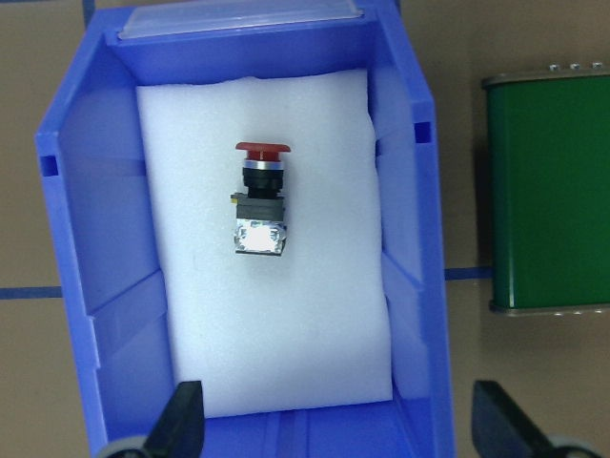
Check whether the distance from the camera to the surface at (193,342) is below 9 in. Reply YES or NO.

NO

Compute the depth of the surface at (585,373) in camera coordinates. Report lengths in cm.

Its depth is about 38.1 cm.

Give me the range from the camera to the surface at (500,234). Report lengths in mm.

About 300 mm from the camera.

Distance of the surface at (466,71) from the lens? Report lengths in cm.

Roughly 34.7 cm from the viewpoint.

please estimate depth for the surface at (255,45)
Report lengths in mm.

293 mm.

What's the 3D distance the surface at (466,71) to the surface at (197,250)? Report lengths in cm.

25.1 cm

